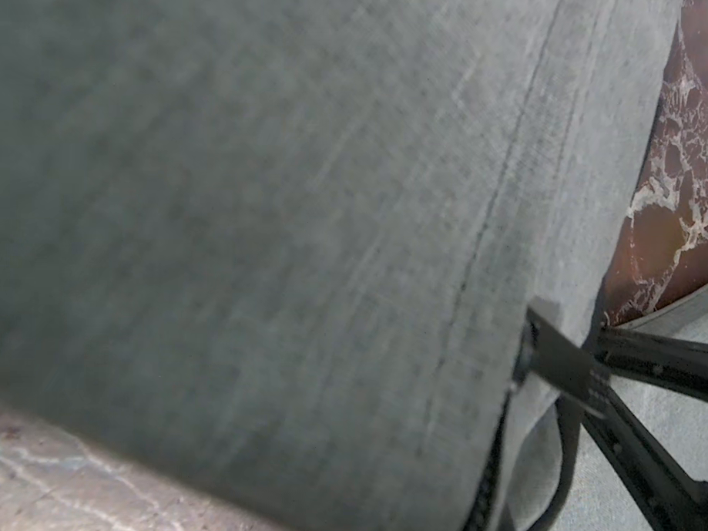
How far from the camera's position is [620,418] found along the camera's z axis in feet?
0.52

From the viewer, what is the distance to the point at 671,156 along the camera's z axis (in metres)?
0.30

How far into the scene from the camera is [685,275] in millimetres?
334

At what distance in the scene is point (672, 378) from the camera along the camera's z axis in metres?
0.14

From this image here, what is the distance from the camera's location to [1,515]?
14.1 cm

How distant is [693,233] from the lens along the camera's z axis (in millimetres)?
333

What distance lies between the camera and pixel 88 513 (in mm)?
151
